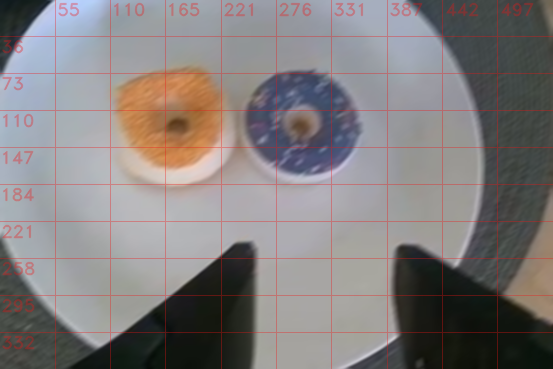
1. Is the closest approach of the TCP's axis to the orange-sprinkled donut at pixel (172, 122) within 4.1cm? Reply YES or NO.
NO
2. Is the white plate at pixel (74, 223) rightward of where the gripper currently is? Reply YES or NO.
NO
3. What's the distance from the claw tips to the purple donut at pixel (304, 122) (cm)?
roughly 13.0cm
